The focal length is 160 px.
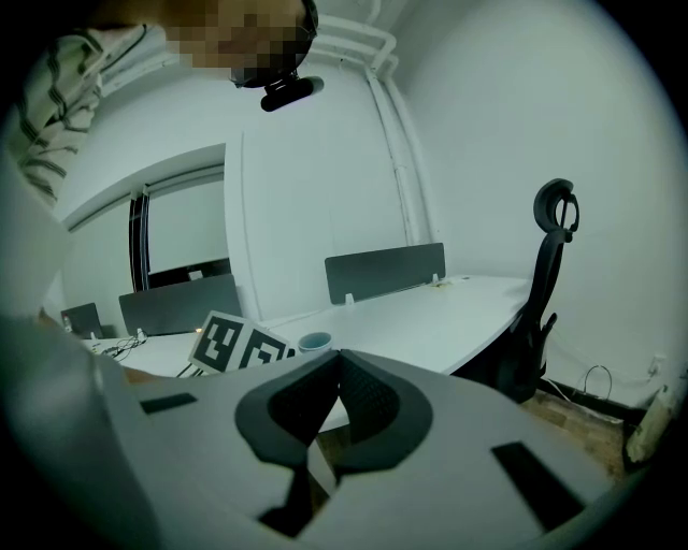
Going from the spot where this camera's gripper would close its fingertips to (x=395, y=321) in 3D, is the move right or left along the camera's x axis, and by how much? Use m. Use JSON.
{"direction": "right", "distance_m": 0.185}

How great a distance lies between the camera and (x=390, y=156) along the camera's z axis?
989mm

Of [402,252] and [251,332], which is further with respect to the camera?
[402,252]

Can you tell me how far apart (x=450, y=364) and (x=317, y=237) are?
777 millimetres

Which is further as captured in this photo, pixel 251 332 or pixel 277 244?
pixel 277 244

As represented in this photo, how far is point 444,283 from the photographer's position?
2.920 ft

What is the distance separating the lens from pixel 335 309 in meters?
0.75

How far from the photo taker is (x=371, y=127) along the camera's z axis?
0.94 metres

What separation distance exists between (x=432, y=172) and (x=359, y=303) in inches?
42.38

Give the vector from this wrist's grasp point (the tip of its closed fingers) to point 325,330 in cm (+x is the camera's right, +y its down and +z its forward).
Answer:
(-5.2, 14.9, 43.6)

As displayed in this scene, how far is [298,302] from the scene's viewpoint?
827mm

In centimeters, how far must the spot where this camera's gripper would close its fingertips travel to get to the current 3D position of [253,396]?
6.5

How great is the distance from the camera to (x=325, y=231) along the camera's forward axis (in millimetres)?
866

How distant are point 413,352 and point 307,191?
0.87 metres

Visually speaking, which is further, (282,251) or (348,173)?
(348,173)

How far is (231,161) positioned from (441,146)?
1349 mm

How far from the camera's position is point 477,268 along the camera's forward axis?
87.7 cm

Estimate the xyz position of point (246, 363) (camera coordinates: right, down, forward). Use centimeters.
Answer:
(-9.0, 8.6, 12.8)

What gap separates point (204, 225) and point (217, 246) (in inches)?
6.63

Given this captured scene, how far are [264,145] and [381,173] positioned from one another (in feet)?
2.42

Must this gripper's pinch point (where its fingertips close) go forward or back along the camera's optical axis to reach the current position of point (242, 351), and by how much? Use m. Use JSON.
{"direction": "forward", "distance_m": 0.022}

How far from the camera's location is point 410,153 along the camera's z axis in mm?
1019

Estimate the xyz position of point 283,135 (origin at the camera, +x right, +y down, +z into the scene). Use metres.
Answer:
(-0.352, -0.811, 0.773)

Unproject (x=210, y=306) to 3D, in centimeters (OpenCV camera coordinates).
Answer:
(-59.5, 15.7, 60.9)

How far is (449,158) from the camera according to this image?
859 mm
